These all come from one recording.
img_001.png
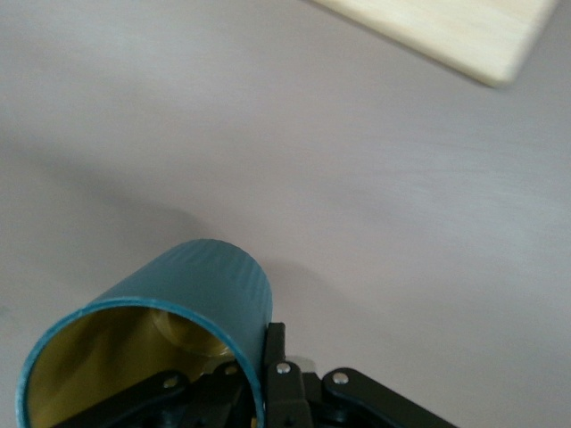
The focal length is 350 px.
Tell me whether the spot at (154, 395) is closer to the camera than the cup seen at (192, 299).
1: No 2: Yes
2
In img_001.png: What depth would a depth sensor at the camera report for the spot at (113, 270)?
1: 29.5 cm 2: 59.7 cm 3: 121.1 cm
1
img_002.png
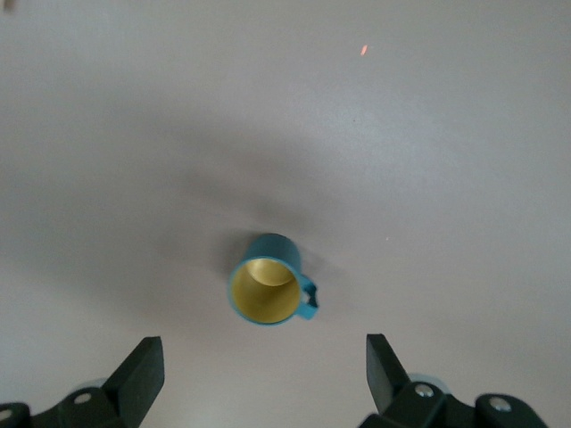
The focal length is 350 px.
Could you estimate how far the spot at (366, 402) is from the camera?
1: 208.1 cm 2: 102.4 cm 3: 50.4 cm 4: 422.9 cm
3
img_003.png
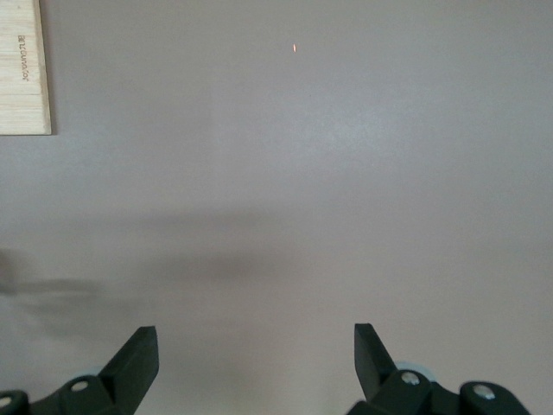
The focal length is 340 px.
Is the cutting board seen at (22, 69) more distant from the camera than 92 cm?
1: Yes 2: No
2
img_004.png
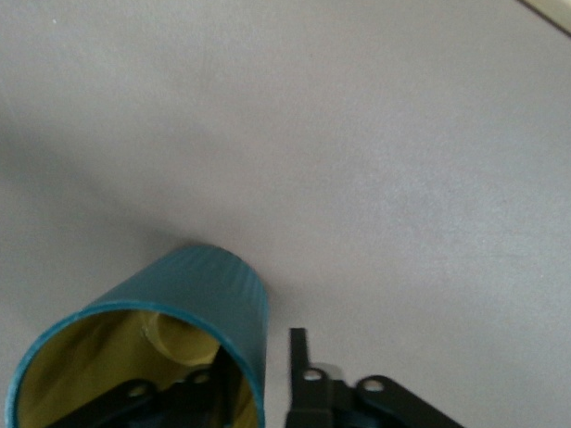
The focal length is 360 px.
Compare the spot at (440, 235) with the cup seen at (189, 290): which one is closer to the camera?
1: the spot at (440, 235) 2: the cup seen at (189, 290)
2
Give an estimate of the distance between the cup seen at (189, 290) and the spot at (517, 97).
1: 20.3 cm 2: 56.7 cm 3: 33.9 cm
1
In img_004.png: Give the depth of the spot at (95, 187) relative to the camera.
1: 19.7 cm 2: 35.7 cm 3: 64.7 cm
1
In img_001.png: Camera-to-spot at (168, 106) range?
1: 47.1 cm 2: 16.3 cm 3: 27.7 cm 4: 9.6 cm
3
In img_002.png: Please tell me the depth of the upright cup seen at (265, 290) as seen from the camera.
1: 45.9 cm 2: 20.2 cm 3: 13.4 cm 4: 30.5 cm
1
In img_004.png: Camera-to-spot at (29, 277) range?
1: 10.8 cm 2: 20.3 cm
2
